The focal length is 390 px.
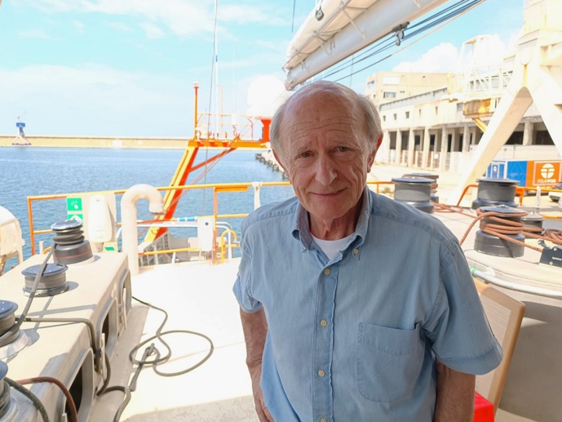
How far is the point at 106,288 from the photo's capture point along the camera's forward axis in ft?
8.73

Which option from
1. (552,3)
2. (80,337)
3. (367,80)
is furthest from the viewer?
(367,80)

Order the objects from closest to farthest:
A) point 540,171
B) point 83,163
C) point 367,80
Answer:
point 540,171 < point 367,80 < point 83,163

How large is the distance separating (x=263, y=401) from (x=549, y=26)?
7906 mm

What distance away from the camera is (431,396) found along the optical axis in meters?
1.21

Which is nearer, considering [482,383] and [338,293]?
[338,293]

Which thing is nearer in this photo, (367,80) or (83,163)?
(367,80)

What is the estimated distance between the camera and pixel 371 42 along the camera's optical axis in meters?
4.13

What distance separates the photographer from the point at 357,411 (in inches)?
44.9

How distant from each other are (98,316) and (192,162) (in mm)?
8181

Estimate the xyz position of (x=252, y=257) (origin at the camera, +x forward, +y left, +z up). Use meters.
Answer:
(1.37, 0.10, -0.17)

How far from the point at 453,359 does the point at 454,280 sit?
0.81 feet

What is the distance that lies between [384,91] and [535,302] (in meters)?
58.0

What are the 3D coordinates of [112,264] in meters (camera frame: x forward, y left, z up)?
(3.17, 1.39, -0.44)

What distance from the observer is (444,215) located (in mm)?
5784

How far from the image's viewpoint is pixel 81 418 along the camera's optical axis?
203cm

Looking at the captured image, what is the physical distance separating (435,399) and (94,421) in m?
2.08

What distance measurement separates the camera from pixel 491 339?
111 centimetres

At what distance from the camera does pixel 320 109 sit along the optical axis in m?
1.15

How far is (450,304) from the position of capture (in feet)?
3.61

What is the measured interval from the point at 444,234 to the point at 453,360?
14.6 inches

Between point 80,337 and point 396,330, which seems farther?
point 80,337

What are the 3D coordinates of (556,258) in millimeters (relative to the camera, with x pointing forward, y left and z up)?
(2508, -1799, -308)
